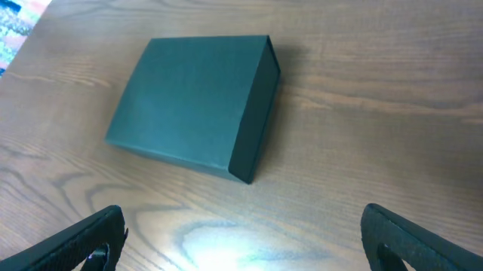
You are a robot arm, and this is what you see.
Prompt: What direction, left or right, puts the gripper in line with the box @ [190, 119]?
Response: left

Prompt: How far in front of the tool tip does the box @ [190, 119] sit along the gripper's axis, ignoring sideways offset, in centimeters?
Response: 21.0 centimeters

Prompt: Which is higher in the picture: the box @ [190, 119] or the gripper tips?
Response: the box @ [190, 119]

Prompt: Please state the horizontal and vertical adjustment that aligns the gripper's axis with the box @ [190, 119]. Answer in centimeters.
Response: left by 6.1 centimeters, then down by 3.7 centimeters

